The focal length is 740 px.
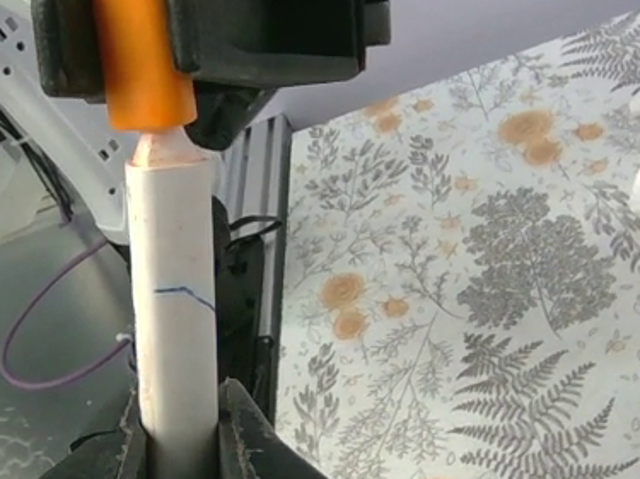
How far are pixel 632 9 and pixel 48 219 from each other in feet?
2.266

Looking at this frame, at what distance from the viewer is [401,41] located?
32.16 inches

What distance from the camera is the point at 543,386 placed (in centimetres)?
50.8

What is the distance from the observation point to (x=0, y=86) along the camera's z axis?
464 mm

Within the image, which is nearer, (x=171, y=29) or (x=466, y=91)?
(x=171, y=29)

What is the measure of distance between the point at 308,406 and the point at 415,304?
0.117 meters

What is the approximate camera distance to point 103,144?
0.496 metres

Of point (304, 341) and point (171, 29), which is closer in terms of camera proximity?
point (171, 29)

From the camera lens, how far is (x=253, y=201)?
0.773m

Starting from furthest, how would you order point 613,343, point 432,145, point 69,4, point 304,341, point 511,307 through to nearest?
1. point 432,145
2. point 304,341
3. point 511,307
4. point 613,343
5. point 69,4

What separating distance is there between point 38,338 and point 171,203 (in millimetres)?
720

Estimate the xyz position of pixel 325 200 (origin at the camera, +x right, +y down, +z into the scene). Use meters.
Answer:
(0.002, -0.038, 0.736)

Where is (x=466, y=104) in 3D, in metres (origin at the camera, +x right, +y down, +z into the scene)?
(0.136, -0.128, 0.753)

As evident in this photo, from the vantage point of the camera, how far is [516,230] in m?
0.614

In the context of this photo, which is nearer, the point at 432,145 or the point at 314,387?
the point at 314,387

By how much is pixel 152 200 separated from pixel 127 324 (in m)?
0.640

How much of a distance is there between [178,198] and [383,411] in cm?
45.9

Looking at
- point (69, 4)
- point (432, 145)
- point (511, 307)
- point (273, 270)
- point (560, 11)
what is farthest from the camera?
point (560, 11)

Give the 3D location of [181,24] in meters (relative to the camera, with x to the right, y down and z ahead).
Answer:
(-0.018, -0.027, 0.094)

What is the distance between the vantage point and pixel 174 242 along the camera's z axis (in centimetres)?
10.2

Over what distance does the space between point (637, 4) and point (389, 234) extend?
352 millimetres

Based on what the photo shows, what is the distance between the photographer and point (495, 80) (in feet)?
2.489

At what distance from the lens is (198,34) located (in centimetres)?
9.4
